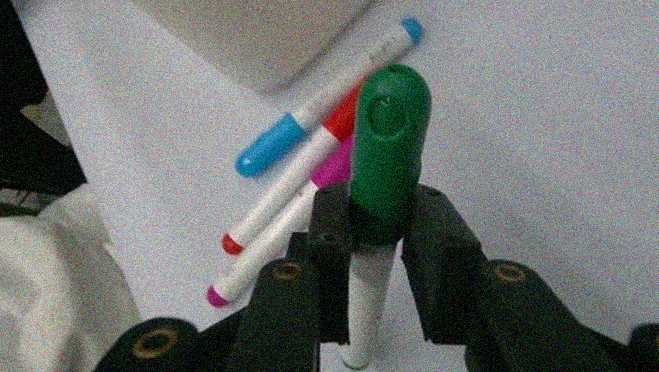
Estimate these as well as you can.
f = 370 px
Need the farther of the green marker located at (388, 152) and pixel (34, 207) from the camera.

pixel (34, 207)

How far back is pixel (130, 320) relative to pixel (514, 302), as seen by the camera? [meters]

0.266

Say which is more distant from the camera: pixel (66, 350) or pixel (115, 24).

pixel (115, 24)

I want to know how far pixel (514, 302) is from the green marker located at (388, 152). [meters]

0.038

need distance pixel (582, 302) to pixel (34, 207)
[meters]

1.747

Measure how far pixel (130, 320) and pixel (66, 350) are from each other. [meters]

0.048

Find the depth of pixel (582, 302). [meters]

0.149

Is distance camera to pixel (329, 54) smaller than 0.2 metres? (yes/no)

no

